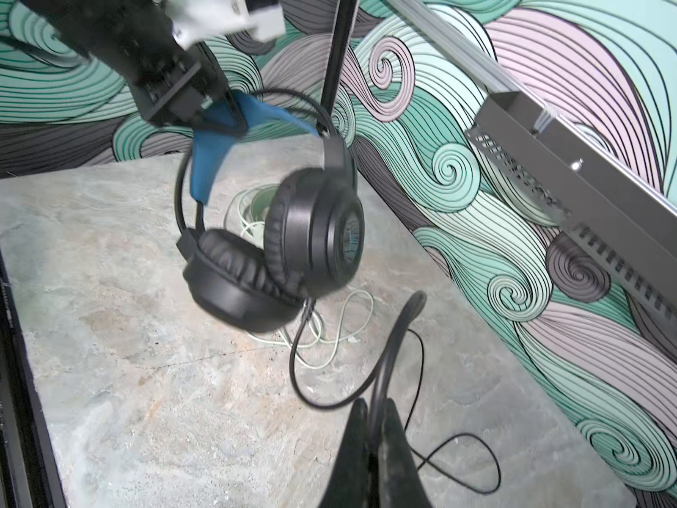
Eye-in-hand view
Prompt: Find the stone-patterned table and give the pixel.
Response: (130, 373)

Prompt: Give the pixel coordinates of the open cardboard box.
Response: Not visible.

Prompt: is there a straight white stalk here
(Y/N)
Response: N.

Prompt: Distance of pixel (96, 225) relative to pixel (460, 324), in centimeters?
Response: Roughly 74 centimeters.

